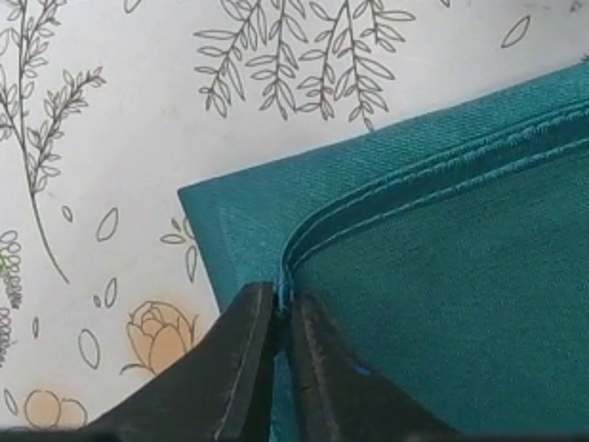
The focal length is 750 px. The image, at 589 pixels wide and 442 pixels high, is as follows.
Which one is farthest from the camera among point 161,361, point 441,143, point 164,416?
point 161,361

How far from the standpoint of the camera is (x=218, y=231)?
0.171m

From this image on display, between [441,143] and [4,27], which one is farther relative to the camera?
[4,27]

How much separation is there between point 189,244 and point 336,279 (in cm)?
3.6

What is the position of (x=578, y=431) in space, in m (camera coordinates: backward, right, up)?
(-0.156, 0.059, -0.044)

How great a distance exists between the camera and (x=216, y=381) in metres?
0.094

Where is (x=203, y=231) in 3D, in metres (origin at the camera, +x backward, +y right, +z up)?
(-0.172, -0.021, -0.002)

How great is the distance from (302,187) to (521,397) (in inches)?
2.54

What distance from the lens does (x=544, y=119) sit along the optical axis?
0.496ft

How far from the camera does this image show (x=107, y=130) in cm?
17.7

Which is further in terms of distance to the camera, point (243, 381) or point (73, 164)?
point (73, 164)

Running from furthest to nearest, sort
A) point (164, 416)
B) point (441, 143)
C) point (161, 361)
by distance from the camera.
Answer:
1. point (161, 361)
2. point (441, 143)
3. point (164, 416)

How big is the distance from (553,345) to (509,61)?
0.195ft

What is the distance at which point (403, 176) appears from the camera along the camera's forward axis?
0.159m

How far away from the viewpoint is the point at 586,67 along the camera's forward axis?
0.488 ft

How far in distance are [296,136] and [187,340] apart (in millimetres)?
54

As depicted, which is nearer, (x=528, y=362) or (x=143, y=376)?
(x=528, y=362)

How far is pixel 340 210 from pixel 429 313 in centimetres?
2.9

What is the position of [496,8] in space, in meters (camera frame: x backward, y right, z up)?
(-0.154, 0.042, 0.044)

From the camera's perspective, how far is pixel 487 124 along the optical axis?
0.154 m

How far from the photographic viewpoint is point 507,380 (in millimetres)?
158

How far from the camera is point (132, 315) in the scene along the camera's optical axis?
0.179m

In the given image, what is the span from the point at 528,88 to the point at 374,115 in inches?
1.26
